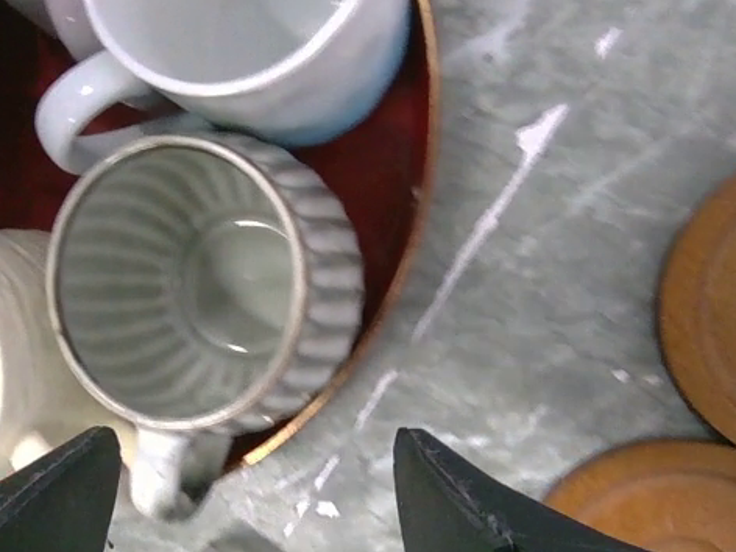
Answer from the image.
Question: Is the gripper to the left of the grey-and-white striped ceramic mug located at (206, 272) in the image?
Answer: No.

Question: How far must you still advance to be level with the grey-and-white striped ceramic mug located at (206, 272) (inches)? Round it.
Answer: 5

